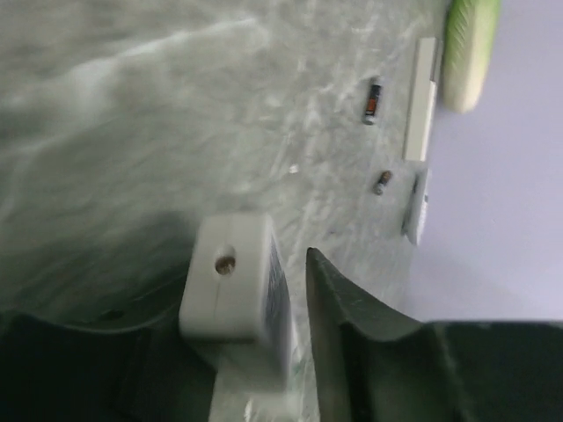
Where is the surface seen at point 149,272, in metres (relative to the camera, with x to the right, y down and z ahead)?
(-0.045, 0.020, 0.117)

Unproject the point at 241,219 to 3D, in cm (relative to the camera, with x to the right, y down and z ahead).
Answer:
(-1.1, 0.2, 10.1)

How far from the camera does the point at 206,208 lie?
0.137 metres

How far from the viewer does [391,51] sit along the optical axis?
33.2 centimetres

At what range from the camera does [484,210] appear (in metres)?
0.689

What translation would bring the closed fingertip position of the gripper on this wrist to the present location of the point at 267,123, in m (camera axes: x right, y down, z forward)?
(0.000, -0.061, 0.016)

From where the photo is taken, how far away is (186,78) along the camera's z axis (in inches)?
4.61

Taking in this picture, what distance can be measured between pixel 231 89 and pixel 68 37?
6.5cm

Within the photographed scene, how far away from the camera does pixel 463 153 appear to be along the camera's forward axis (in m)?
0.707

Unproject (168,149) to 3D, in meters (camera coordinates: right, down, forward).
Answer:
(-0.038, -0.021, 0.116)

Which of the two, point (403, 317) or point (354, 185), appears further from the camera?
point (354, 185)

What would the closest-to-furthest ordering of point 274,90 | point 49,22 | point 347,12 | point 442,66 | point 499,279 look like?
point 49,22
point 274,90
point 347,12
point 442,66
point 499,279

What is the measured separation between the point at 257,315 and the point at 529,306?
765 mm

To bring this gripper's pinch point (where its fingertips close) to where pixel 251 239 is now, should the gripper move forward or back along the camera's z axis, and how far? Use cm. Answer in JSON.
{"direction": "back", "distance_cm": 5.4}

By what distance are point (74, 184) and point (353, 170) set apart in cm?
23.1

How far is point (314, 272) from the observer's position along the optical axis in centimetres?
12.9

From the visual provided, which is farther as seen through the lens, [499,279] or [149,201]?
[499,279]

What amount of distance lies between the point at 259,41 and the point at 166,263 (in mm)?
101

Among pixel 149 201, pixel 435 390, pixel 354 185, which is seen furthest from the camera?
pixel 354 185

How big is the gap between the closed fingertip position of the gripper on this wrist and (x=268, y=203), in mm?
37

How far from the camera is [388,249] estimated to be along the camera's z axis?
1.559 ft

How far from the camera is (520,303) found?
0.661 meters

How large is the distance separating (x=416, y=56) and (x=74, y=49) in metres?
0.438

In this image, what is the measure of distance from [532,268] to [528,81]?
0.361 meters

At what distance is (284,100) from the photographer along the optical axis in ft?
0.575

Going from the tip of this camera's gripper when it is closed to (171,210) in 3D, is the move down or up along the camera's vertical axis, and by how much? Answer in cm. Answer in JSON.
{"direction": "up", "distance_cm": 1.9}
